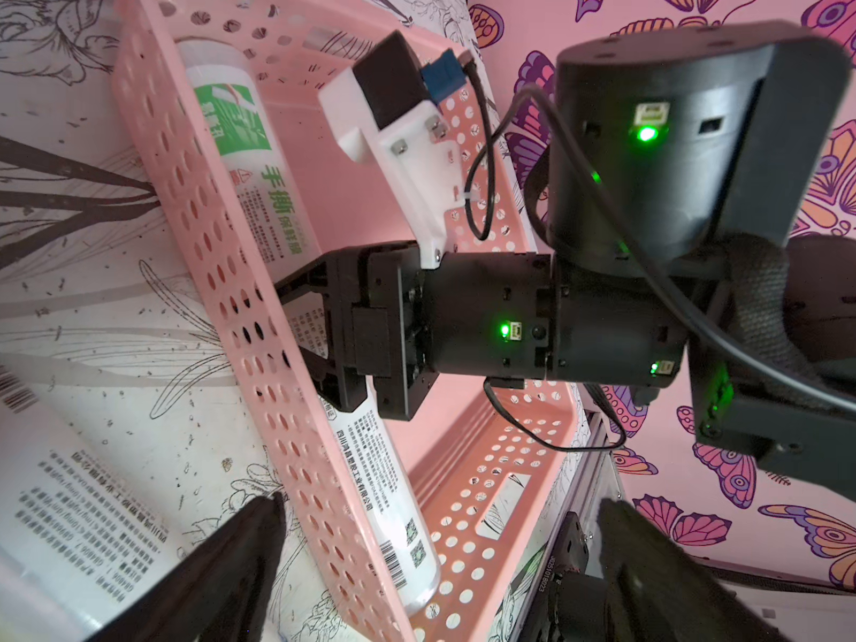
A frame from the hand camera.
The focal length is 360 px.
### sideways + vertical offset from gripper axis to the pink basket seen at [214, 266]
left 10.5 cm, then up 3.2 cm

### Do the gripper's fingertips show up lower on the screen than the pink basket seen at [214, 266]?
yep

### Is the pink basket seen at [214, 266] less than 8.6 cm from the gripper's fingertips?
nope

